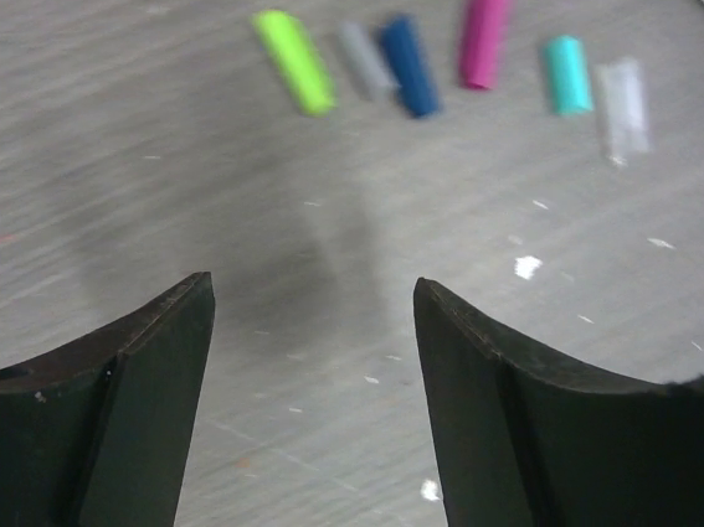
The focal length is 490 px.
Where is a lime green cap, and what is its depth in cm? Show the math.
Location: (296, 60)
Opposite edges: (268, 10), (327, 112)
Apparent size = √((327 − 268)² + (112 − 10)²) = 118 px
Actual size ≈ 4.4 cm
Depth = focal length × actual size / apparent size = 490 × 4.4 / 118 = 18.3 cm
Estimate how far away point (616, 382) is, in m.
0.07
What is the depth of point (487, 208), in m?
0.21
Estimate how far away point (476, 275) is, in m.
0.21
